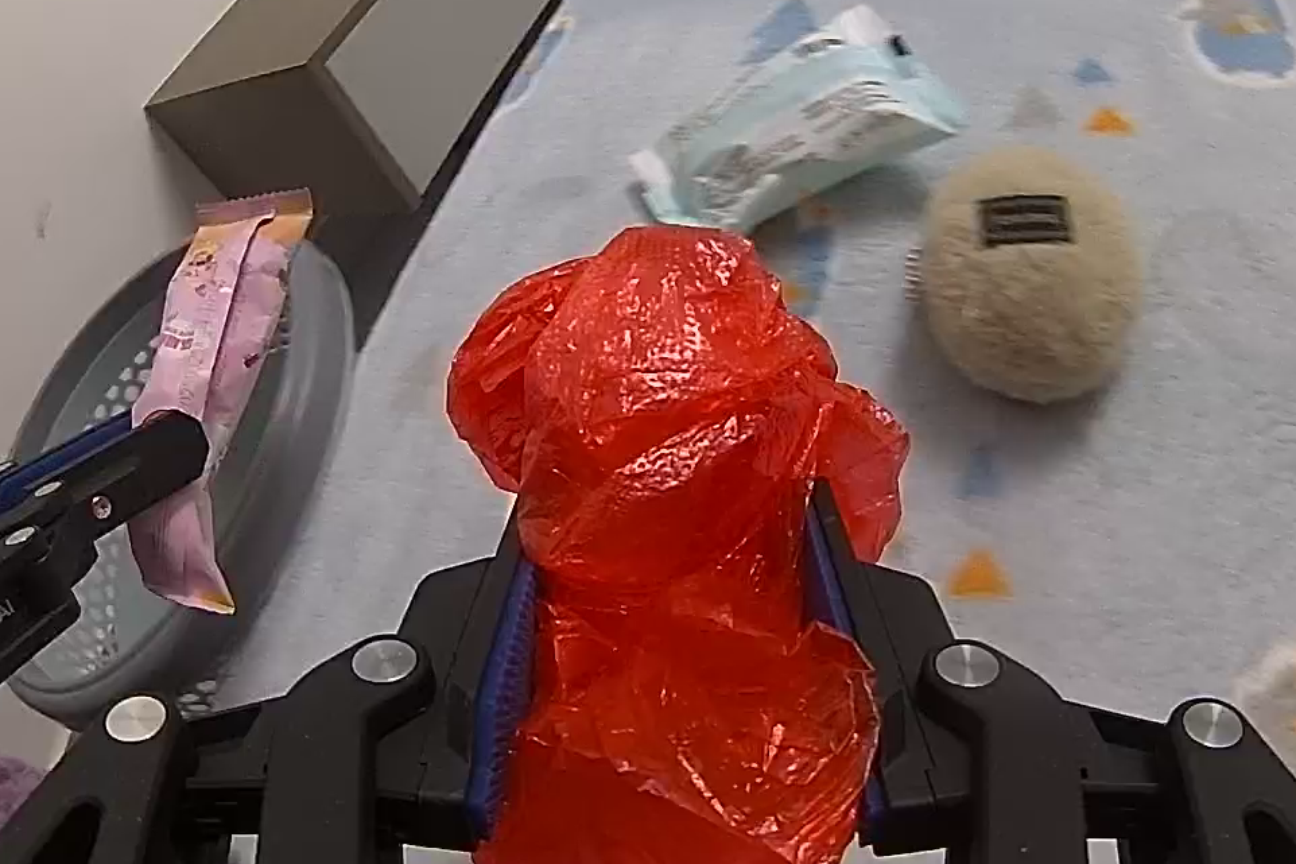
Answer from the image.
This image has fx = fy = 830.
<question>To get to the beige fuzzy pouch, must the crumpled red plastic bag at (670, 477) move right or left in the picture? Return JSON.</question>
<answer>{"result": "right"}</answer>
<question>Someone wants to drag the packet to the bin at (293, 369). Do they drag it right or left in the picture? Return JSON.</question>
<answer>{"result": "left"}</answer>
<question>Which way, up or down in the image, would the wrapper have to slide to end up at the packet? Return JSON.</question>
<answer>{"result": "up"}</answer>
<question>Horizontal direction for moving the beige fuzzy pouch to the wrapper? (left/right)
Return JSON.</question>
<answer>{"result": "left"}</answer>
